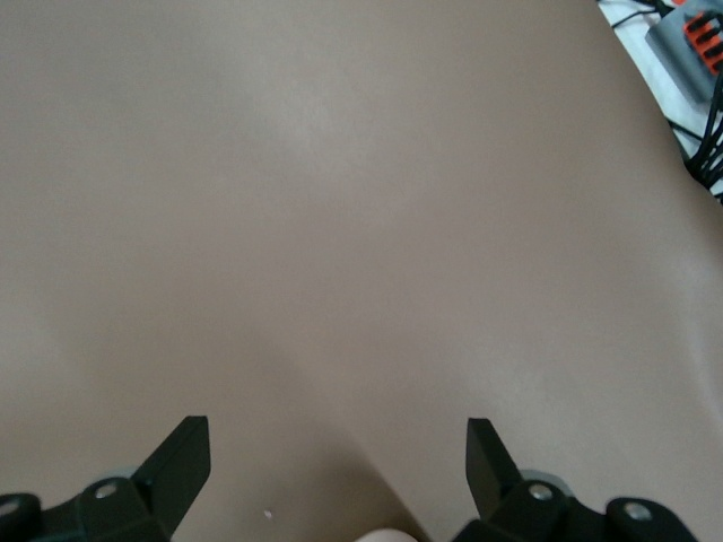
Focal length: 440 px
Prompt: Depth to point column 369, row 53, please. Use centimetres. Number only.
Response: 44.5

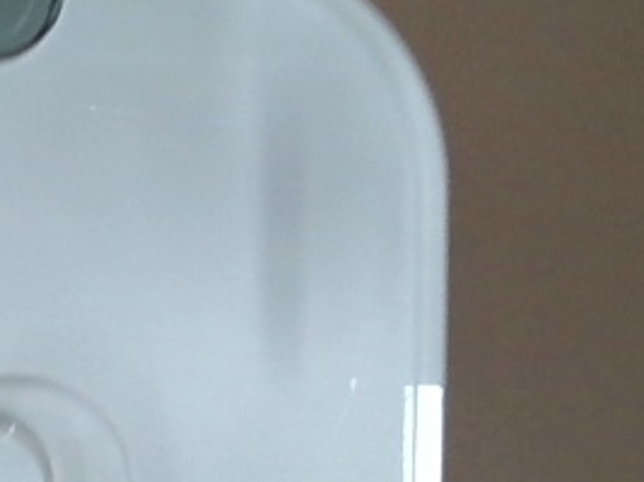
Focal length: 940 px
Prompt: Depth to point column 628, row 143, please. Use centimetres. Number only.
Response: 37.6

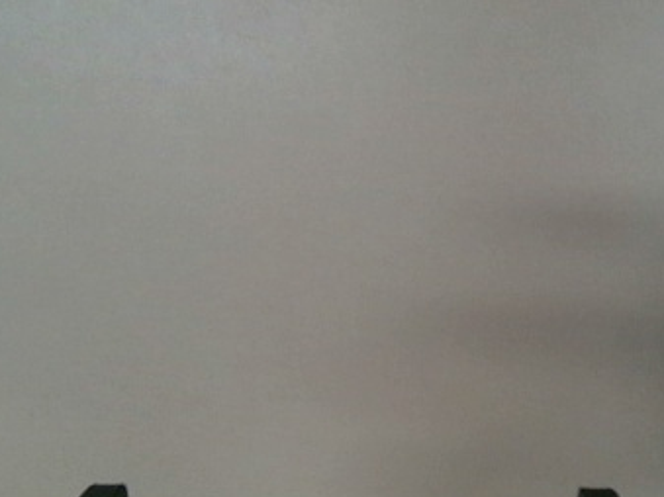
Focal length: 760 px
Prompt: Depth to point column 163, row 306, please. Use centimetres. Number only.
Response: 65.8

